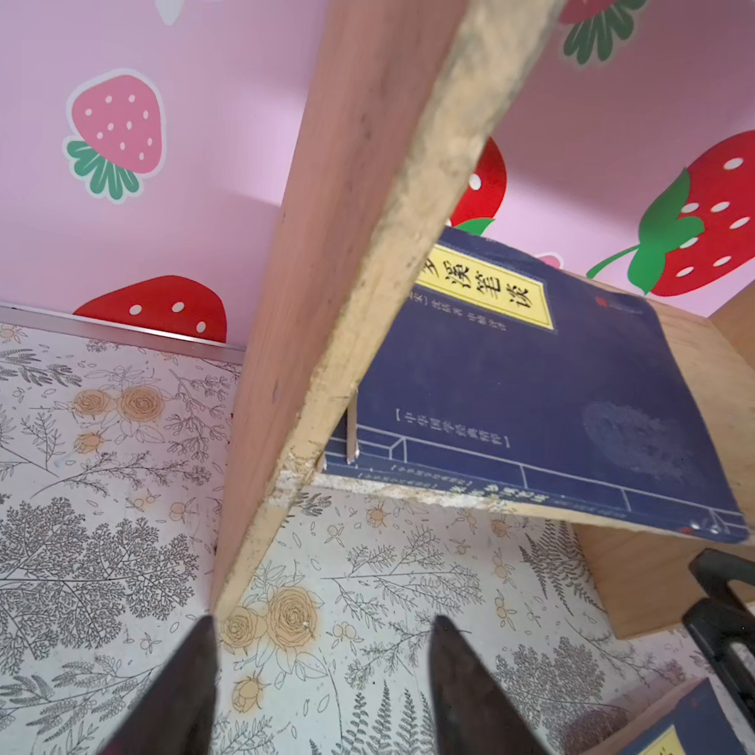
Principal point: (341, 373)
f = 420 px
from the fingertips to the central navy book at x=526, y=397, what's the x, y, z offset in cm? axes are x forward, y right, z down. (8.8, 8.7, -5.0)
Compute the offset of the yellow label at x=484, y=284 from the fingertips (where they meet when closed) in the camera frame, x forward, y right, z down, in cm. (11.9, 8.1, -10.4)
